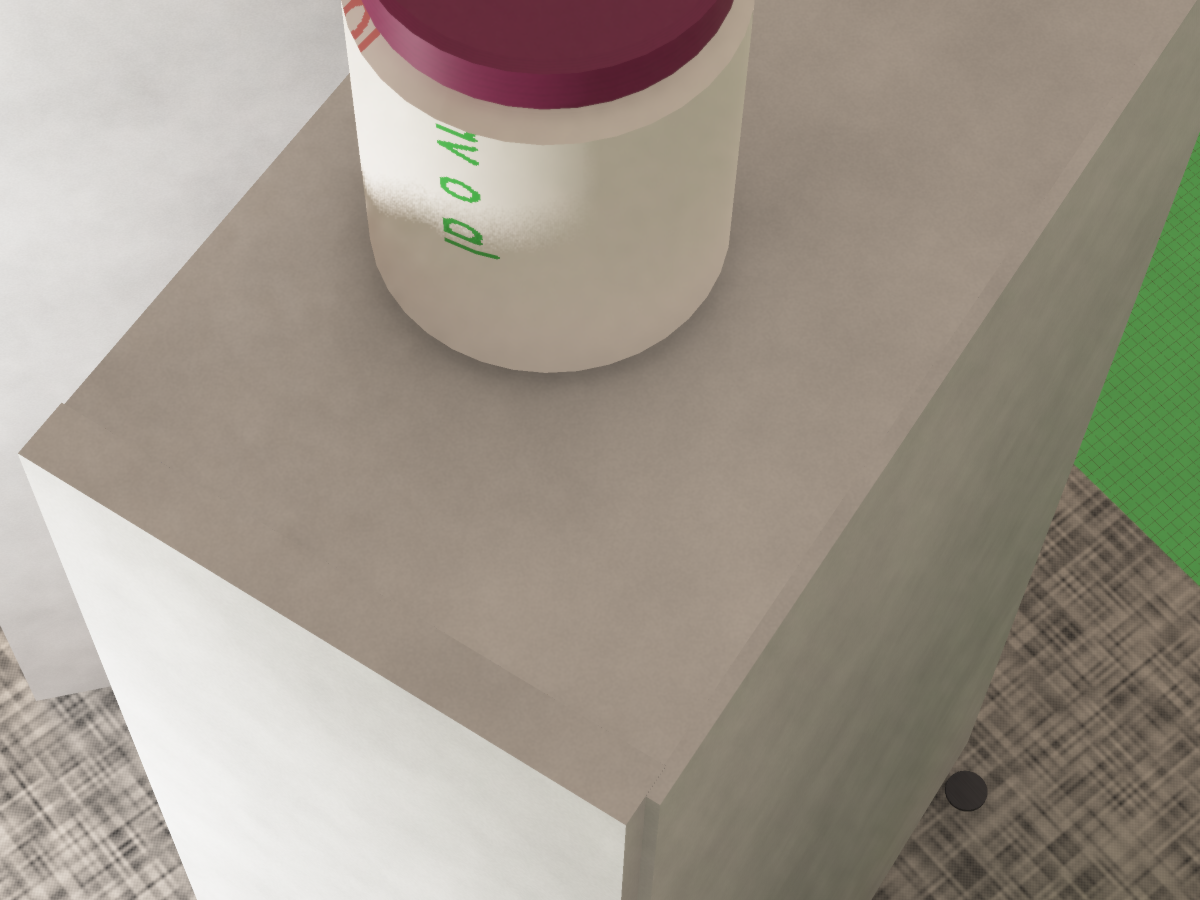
Which has more distance from the camera: the spot at (95, 668) or the spot at (915, 501)?
=> the spot at (95, 668)
In this image, which is closer: the spot at (977, 787) or the spot at (506, 70)?
=> the spot at (506, 70)
I want the one farther from the camera, the spot at (21, 655) or the spot at (453, 90).
=> the spot at (21, 655)
Checking: how far is the coin @ (966, 791) from my camera right now?
=> approx. 1.202 m
Estimate how far from the lens the spot at (29, 514) is.
=> approx. 1.056 m
